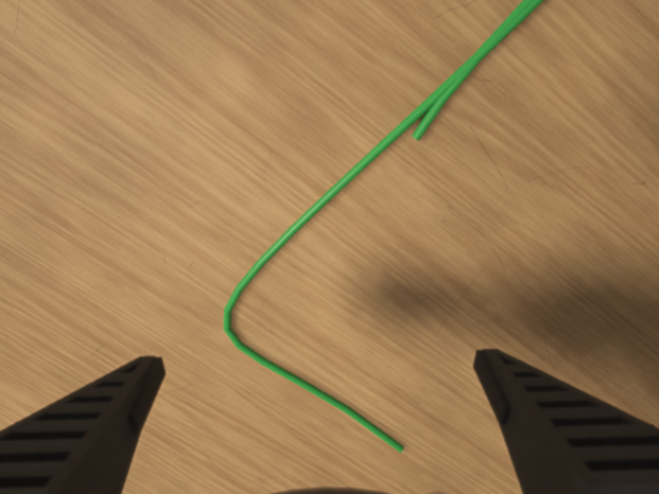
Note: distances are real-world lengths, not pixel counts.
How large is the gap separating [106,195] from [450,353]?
0.567 ft

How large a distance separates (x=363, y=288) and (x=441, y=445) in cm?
9.9

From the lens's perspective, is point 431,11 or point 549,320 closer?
point 431,11

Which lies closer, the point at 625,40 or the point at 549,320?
the point at 625,40

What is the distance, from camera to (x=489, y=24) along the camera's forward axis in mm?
153

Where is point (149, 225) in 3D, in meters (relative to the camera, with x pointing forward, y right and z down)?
(0.190, -0.081, -0.010)

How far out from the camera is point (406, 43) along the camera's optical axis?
157 millimetres

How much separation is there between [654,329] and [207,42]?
0.224 meters

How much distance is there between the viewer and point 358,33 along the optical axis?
15.7 cm

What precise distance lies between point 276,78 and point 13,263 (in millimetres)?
155

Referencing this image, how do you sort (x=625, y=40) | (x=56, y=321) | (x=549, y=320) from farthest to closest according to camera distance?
(x=56, y=321) > (x=549, y=320) > (x=625, y=40)

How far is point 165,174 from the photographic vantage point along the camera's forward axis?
0.596 ft

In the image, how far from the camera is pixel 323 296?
195 millimetres

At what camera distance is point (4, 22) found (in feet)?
0.545

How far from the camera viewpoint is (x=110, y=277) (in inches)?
7.93

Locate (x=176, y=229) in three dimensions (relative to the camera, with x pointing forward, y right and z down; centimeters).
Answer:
(19.0, -6.9, -0.8)

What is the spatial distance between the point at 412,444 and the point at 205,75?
20.2 centimetres

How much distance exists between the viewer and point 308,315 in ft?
0.655

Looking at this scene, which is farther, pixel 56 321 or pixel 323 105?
pixel 56 321

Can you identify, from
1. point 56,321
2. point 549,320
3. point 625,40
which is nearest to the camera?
point 625,40

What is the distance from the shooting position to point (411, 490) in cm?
23.2

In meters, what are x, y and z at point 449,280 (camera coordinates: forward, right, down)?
(0.188, 0.053, 0.015)

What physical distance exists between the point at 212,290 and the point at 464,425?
0.468ft
